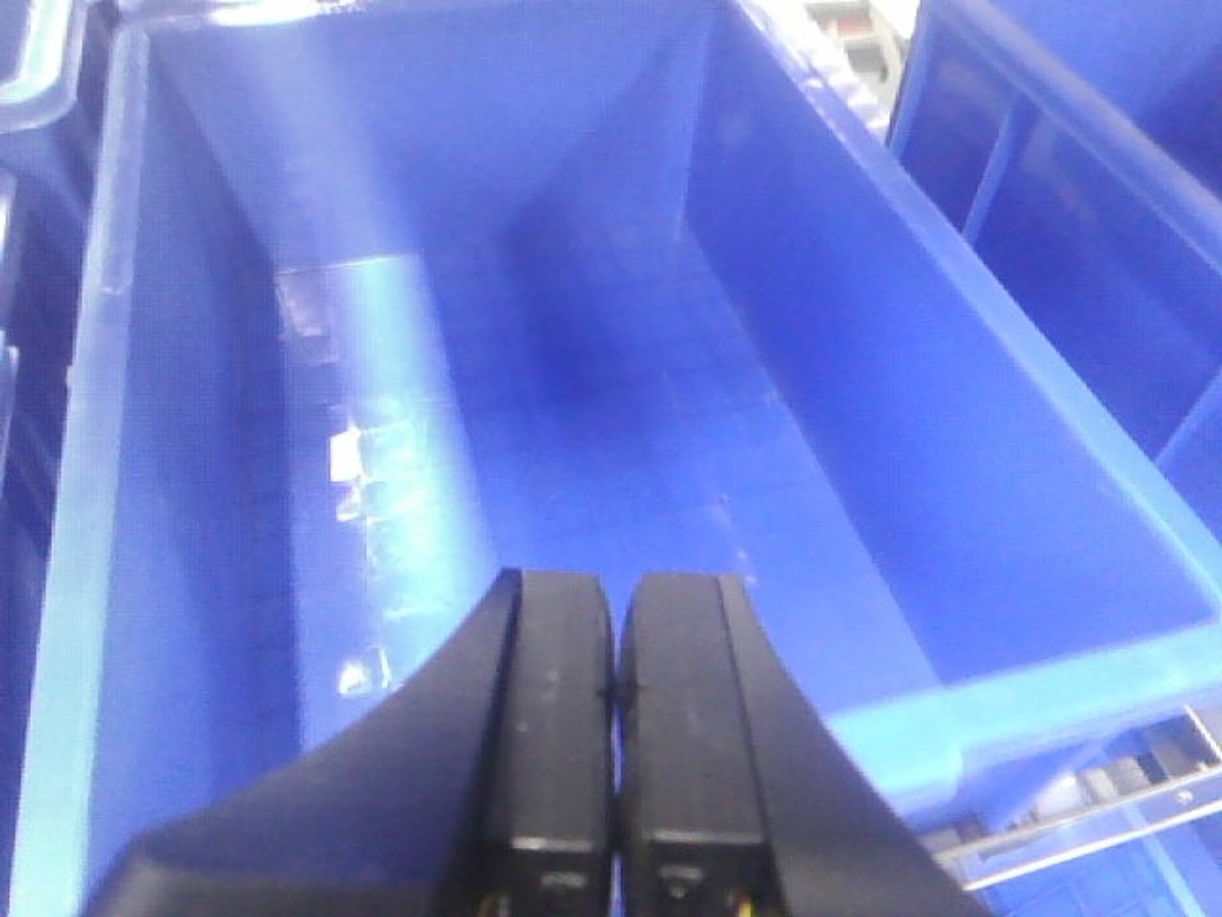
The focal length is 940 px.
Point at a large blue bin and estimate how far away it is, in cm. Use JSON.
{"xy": [468, 287], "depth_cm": 62.2}
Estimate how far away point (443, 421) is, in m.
0.544
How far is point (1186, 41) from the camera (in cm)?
69.3
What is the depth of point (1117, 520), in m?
0.320
